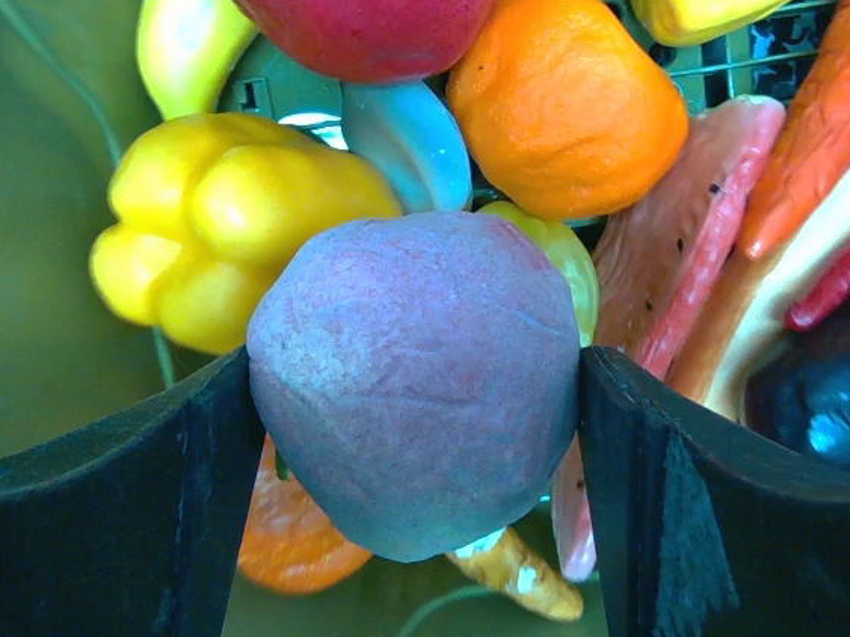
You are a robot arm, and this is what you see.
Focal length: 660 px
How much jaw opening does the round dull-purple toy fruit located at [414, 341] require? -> Close to 6.1 cm.
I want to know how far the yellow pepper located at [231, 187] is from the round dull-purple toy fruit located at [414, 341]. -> About 7.2 cm apart.
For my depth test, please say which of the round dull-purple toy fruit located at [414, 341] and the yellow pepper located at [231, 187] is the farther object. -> I think the yellow pepper.
